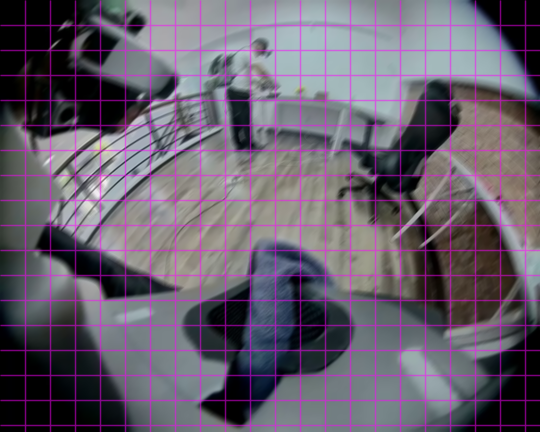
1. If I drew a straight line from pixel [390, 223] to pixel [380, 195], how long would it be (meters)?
0.272
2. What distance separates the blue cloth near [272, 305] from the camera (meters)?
0.077
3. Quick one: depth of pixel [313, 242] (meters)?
0.835
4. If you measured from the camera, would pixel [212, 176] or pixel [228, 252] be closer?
pixel [228, 252]
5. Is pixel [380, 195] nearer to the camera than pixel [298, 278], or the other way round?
pixel [298, 278]
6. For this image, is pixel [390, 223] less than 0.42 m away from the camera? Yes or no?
no
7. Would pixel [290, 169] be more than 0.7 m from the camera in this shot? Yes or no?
yes
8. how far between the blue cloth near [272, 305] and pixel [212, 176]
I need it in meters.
1.545
